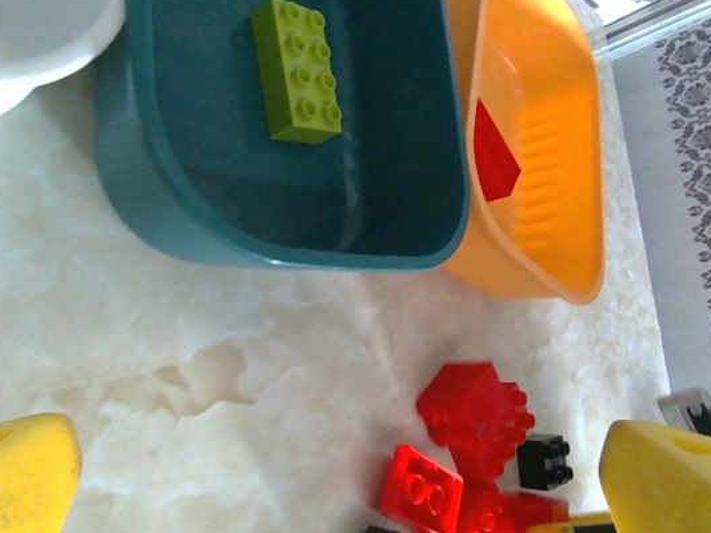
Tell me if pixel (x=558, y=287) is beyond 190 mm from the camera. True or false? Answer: True.
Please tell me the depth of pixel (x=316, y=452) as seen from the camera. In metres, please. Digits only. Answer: 0.24
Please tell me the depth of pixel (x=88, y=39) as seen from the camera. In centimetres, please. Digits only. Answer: 13
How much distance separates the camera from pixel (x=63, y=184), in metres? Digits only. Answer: 0.18
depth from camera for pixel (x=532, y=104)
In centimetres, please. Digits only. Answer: 44
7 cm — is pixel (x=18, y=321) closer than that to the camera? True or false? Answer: False.
